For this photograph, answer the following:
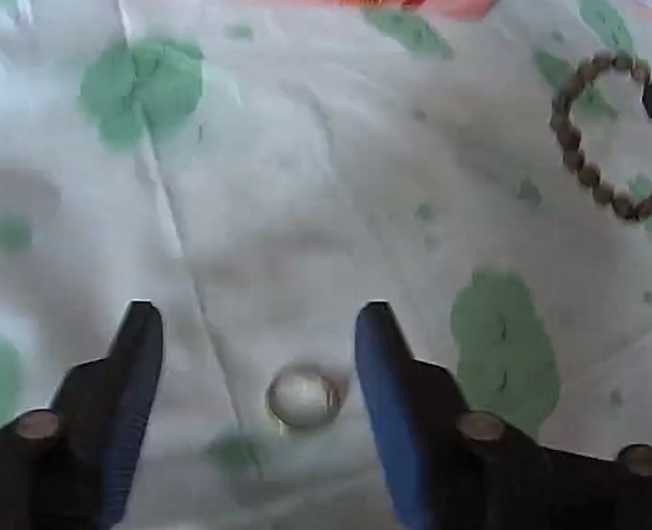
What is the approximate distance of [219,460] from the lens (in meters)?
0.134

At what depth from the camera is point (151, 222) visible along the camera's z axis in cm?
16.6

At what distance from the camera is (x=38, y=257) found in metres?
0.142

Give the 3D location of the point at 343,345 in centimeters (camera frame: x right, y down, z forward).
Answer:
(0.5, 2.4, 16.8)

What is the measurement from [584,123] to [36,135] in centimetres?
27.5

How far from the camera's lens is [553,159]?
0.854 ft

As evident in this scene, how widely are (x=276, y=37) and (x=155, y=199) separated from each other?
11.1cm

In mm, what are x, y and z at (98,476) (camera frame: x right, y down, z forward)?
(-31, 31, 73)

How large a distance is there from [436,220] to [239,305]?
3.37 inches

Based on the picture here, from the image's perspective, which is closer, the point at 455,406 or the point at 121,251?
the point at 455,406

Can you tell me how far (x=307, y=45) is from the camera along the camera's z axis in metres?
0.242

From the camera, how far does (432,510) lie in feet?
0.227

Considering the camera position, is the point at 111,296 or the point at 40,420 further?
the point at 111,296

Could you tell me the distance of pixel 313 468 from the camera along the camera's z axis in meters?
0.143

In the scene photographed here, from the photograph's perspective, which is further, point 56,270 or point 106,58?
point 106,58

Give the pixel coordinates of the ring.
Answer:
[303, 395]

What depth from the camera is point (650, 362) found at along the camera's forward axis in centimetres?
20.9

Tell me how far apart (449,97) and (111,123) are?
15.7cm
